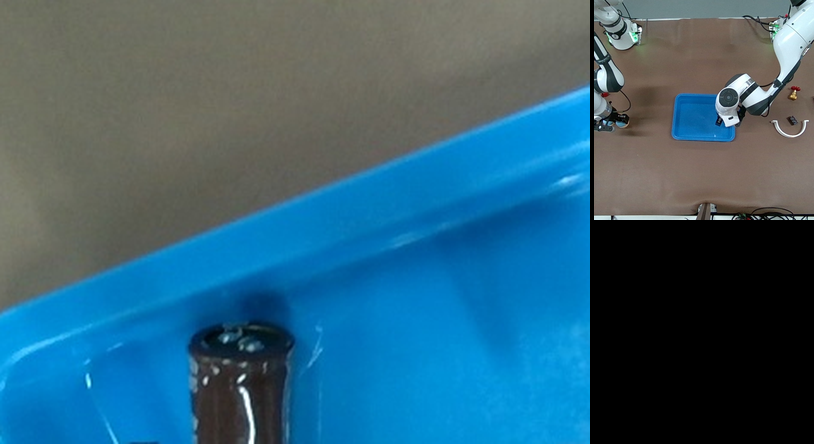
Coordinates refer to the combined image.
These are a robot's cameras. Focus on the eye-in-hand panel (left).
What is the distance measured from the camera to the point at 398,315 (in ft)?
0.625

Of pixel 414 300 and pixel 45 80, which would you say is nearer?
pixel 414 300

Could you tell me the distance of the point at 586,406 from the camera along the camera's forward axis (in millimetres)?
178

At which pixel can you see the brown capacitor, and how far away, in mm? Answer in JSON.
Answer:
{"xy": [241, 440], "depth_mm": 185}

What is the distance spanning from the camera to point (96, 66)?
0.684 feet

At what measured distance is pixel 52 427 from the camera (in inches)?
8.55

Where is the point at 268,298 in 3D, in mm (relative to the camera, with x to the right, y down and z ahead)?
(-7, 23, 202)

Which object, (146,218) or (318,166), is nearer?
(318,166)

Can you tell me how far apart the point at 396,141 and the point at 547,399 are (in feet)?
0.280

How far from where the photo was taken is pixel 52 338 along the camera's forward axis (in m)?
0.192

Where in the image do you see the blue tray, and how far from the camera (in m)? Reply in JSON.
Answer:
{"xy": [361, 181], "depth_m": 0.155}

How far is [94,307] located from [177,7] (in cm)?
8.6

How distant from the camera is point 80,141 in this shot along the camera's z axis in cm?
21.5

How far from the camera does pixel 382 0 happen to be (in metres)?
0.178

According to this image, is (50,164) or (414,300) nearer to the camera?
(414,300)

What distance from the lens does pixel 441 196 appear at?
149mm

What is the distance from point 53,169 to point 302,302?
89mm

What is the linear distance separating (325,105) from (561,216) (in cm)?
7.2

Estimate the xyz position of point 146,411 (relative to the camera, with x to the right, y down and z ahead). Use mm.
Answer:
(-47, 61, 224)
